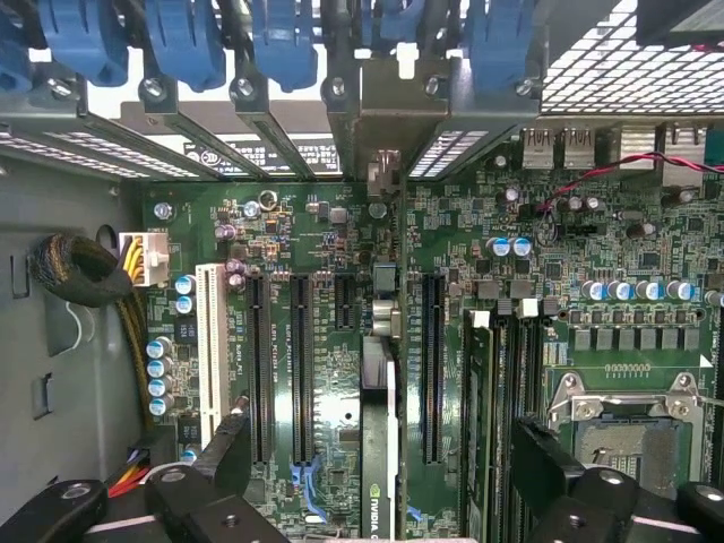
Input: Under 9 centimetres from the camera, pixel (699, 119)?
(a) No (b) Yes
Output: (a) No
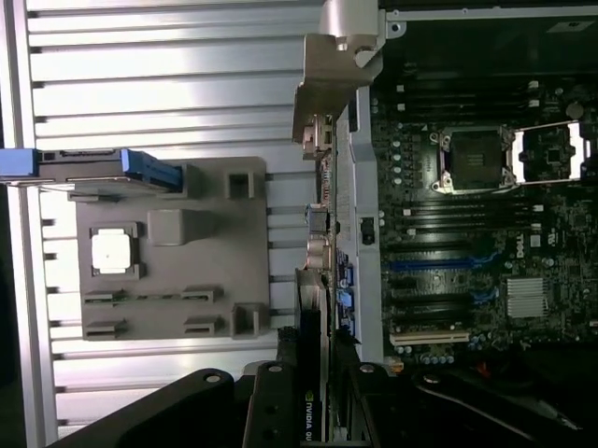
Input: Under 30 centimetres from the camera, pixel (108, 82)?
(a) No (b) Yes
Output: (a) No
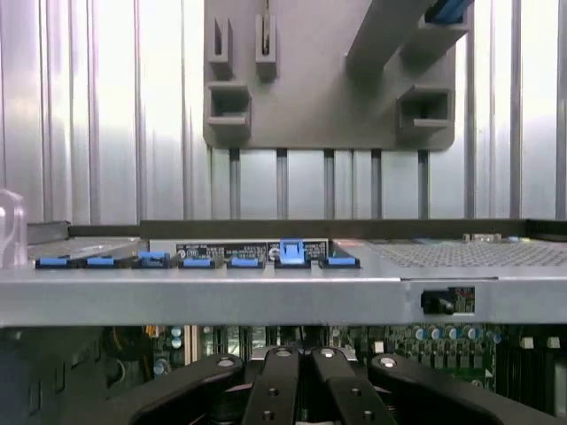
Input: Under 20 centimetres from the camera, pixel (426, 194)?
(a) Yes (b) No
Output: (b) No
